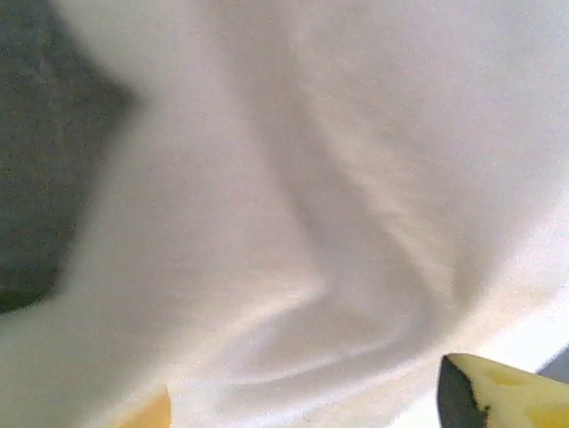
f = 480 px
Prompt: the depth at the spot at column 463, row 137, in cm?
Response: It's roughly 10.0 cm from the lens.

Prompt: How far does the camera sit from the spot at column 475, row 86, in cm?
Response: Looks like 9.3 cm.

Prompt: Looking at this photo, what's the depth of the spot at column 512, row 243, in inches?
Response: I'd say 5.0 in.

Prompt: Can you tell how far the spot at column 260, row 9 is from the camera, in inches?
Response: I'd estimate 2.7 in.

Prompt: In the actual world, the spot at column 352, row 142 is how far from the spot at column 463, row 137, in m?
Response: Roughly 0.027 m.

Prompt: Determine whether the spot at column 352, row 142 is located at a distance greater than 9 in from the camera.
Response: No.

